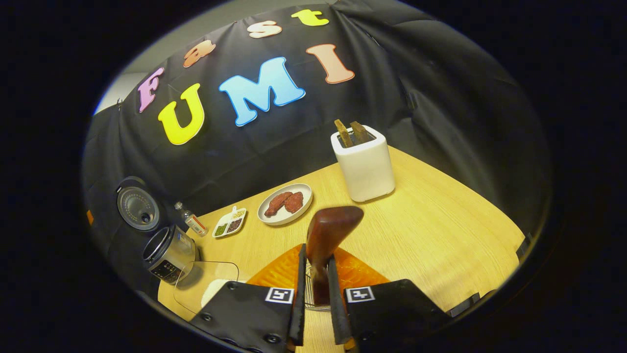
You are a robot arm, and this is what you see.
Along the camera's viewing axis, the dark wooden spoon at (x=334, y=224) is 8.2 cm out.
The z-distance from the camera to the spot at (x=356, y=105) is 69.9 cm.
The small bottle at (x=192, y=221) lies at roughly 48.6 cm from the camera.
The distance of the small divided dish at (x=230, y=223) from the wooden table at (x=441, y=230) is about 64.8 cm.
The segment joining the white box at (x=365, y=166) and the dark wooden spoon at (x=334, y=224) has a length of 25.8 cm.
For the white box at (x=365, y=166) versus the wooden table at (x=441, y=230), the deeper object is the white box.
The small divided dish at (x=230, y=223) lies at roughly 51.8 cm from the camera.
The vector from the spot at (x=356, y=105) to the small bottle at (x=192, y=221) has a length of 99.7 cm.
